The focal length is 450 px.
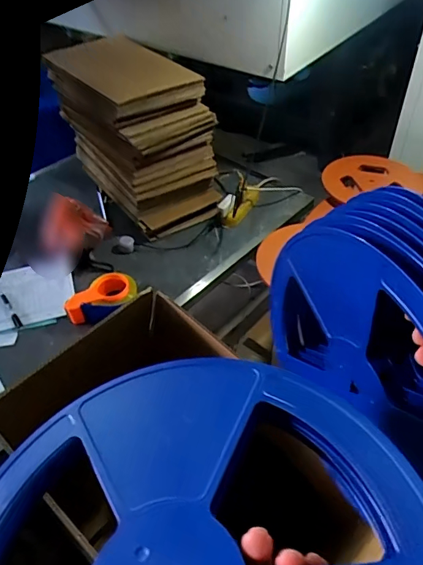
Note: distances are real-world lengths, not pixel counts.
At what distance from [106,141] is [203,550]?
1.126 metres

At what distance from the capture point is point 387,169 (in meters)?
1.334

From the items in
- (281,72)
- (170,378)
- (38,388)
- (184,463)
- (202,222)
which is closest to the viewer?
(184,463)

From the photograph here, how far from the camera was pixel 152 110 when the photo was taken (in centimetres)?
113.5

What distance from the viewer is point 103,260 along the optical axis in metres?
1.225

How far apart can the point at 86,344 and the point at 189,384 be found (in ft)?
1.579

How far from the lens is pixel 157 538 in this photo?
0.278 meters

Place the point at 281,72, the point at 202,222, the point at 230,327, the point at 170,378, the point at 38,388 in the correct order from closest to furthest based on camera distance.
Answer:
the point at 170,378, the point at 38,388, the point at 281,72, the point at 202,222, the point at 230,327

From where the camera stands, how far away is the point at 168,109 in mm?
1144

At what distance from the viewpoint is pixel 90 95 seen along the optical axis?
1.100 metres

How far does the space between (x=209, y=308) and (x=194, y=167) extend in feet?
2.371

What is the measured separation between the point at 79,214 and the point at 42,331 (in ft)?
1.127

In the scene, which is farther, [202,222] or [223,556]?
[202,222]

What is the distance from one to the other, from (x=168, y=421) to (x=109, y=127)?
95.1cm

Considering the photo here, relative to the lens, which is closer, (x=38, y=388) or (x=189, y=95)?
(x=38, y=388)

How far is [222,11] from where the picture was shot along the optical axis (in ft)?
3.659

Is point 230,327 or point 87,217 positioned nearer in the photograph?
point 87,217

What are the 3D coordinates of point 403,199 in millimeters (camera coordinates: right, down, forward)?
(161, -69, 380)

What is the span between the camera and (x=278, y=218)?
53.40 inches

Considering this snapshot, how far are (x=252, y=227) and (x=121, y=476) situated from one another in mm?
1102

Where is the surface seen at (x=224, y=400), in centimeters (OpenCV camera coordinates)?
(1.0, 8.8, 34.0)

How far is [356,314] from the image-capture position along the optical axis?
0.410 metres

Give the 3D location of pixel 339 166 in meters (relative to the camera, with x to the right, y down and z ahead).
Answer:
(0.373, -0.337, 1.315)
